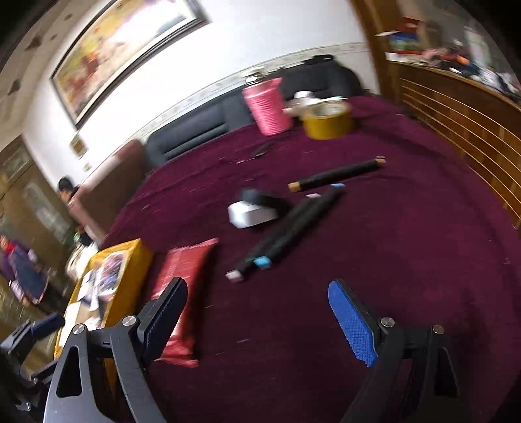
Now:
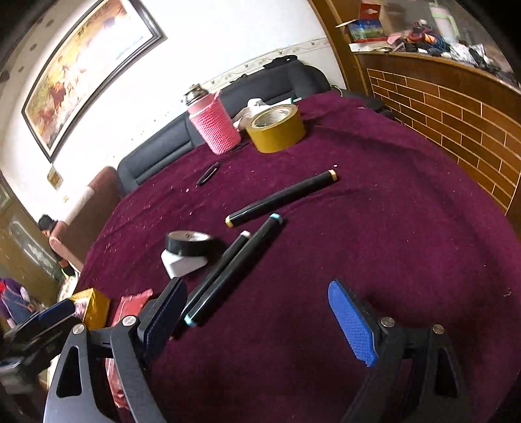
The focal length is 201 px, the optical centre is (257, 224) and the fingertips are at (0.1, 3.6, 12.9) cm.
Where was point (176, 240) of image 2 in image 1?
[254, 192]
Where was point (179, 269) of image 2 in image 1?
[254, 217]
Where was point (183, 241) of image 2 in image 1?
[260, 194]
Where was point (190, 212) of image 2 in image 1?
[247, 179]
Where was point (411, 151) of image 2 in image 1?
[442, 156]
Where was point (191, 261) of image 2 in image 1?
[266, 212]
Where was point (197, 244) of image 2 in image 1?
[270, 199]
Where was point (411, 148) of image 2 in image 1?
[442, 154]
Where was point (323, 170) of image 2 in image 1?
[374, 157]
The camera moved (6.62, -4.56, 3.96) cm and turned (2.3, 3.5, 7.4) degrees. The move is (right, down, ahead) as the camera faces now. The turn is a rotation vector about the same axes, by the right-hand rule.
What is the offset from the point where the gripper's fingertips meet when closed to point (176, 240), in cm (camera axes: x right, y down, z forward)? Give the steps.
Match in image 1: (254, 192)
Lens distortion: too large to triangulate
Depth ≈ 20.9 cm
Right of the camera ≈ -9.0 cm
Down from the camera ≈ 1.7 cm
From the fingertips = (right, down, depth) - fingertips = (-9.0, 1.7, 20.9) - (0.1, 3.6, 12.9) = (-9.1, -1.9, 8.0) cm
Between the fingers? no
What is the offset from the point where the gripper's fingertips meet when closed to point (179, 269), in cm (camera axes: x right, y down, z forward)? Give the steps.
Match in image 1: (254, 217)
Lens distortion: too large to triangulate
Depth ≈ 21.0 cm
Right of the camera ≈ -8.8 cm
Down from the camera ≈ 5.0 cm
From the fingertips = (right, down, depth) - fingertips = (-8.8, 5.0, 21.0) - (0.1, 3.6, 12.9) = (-8.9, 1.4, 8.1) cm
Between the fingers? no
